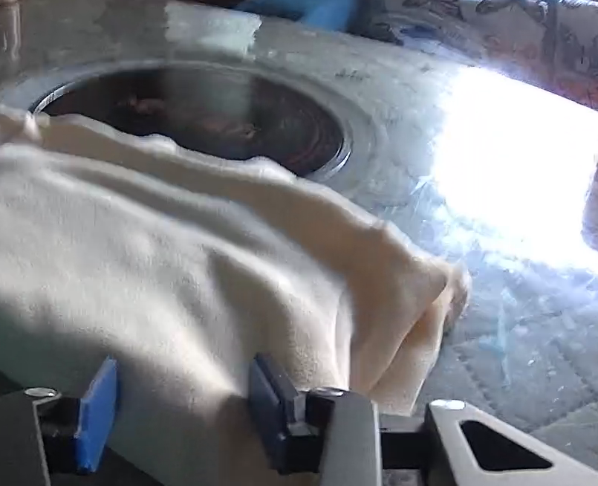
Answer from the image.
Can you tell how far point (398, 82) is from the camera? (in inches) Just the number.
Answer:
20.5
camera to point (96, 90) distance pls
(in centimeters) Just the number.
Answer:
41.7
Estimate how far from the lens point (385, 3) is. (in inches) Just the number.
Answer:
67.9
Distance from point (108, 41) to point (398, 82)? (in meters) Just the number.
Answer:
0.297
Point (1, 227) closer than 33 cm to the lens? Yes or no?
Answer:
Yes
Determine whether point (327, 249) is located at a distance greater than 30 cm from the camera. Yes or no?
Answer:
No
